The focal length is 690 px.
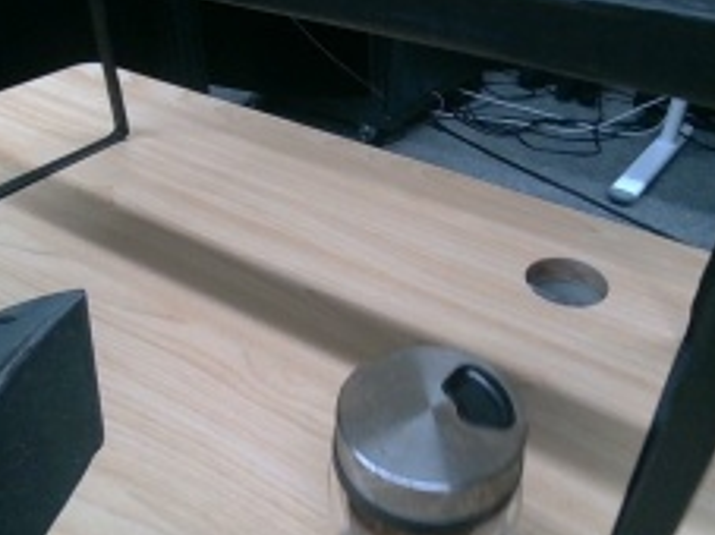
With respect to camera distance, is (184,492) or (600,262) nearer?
(184,492)

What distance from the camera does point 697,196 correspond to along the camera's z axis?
1.746 metres

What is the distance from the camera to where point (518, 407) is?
0.206 metres

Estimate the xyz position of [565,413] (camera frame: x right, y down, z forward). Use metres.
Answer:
(0.105, 0.074, 0.347)

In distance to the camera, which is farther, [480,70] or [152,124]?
[480,70]

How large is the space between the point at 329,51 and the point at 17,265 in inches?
52.67

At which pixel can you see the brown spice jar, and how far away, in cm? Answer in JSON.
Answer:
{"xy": [426, 492], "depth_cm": 18.9}

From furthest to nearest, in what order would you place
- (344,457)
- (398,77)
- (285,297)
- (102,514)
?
(398,77), (285,297), (102,514), (344,457)

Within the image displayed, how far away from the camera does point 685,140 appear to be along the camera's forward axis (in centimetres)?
199.0

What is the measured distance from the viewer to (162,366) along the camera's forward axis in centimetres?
37.2

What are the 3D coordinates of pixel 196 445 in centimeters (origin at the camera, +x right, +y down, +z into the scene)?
(-7.8, 8.6, 33.0)

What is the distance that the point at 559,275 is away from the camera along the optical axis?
0.443 metres

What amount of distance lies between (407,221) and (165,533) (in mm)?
275

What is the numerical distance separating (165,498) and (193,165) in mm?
318

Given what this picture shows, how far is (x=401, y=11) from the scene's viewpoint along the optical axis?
0.580 feet

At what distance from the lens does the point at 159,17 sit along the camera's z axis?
1.316m

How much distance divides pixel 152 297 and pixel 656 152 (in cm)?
174.9

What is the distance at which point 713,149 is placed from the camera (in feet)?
6.474
